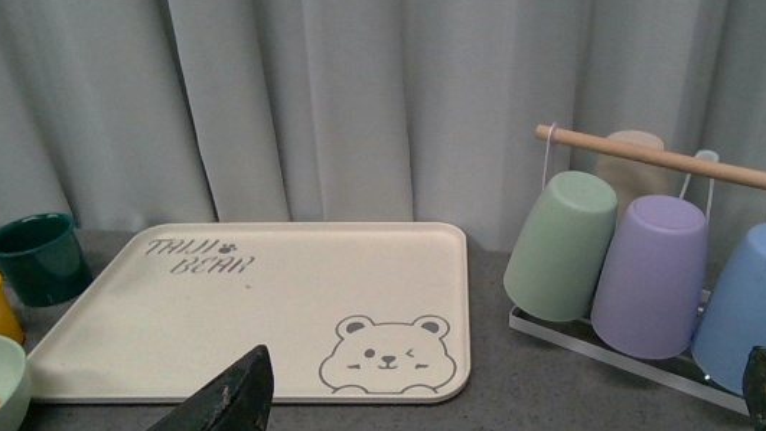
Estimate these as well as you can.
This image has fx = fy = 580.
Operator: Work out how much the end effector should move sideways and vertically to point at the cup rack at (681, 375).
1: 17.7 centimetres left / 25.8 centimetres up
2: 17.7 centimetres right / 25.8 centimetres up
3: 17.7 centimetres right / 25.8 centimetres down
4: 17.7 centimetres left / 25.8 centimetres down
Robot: 3: 17.7 centimetres right / 25.8 centimetres down
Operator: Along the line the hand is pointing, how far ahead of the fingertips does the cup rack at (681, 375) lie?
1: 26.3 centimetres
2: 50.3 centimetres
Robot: 1: 26.3 centimetres
